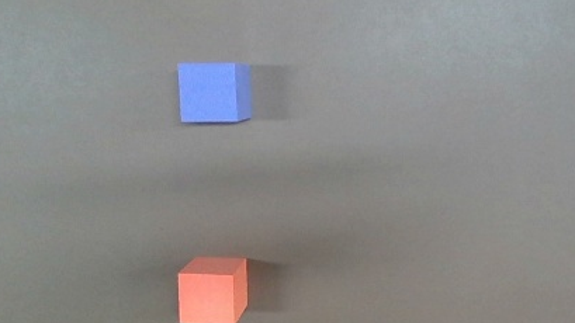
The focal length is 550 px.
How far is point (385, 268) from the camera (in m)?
0.65
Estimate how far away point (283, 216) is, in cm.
64.4
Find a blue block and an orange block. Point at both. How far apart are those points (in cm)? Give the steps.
Blue block: at (215, 89), depth ≈ 55.8 cm
Orange block: at (212, 285), depth ≈ 59.9 cm
Gap in the image plane ≈ 21.1 cm
Depth gap = 59.9 − 55.8 = 4.1 cm
Total distance = √(gap in the image plane² + depth gap²) = √(21.1² + 4.1²) = 21.5 cm
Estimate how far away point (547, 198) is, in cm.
62.9
